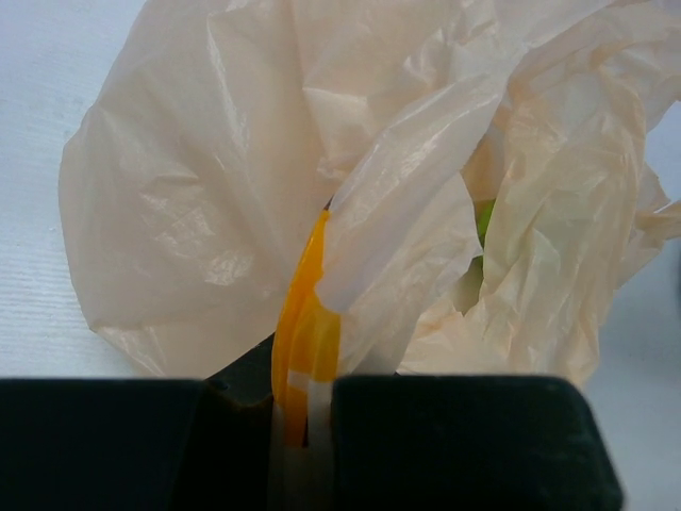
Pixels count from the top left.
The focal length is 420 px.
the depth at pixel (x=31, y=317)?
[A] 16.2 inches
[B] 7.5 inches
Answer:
B
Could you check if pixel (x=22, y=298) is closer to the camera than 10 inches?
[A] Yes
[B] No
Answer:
A
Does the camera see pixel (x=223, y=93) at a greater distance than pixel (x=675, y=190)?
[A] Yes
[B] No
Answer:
B
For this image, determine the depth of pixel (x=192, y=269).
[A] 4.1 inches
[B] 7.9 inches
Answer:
B
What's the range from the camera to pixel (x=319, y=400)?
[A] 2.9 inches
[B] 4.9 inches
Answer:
A
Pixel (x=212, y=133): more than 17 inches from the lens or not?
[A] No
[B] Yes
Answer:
A
